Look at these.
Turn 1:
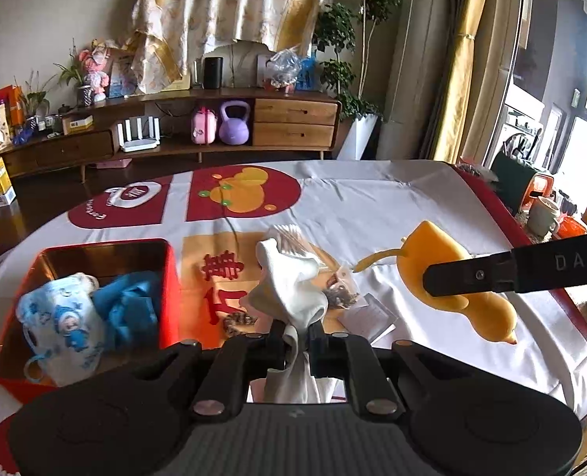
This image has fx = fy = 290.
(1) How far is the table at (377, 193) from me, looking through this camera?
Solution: 0.60 m
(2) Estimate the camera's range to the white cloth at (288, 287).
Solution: 0.14 m
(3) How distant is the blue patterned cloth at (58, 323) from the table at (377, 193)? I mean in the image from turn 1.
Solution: 0.58 m
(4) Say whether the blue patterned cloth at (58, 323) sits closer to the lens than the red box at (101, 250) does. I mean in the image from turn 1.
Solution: Yes
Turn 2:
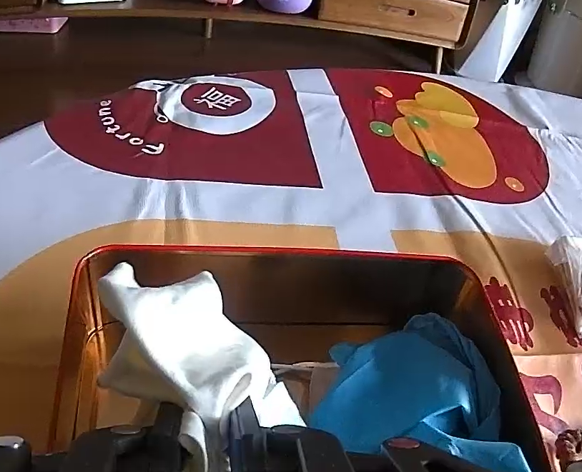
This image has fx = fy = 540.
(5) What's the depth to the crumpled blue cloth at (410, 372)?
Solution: 0.22 m
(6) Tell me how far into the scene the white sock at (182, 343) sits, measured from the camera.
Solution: 0.14 m
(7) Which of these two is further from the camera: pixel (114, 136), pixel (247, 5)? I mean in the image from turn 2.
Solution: Pixel (247, 5)
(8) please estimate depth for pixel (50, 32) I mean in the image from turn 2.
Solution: 1.58 m
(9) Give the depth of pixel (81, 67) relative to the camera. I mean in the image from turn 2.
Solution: 1.44 m
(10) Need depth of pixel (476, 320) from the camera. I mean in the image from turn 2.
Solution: 0.24 m
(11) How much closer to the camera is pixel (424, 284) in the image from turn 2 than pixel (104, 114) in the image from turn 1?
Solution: 1.14 m
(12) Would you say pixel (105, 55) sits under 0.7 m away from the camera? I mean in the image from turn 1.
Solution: No
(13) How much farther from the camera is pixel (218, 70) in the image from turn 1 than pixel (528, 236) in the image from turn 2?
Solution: 1.19 m
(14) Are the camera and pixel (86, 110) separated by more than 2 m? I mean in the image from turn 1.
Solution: No
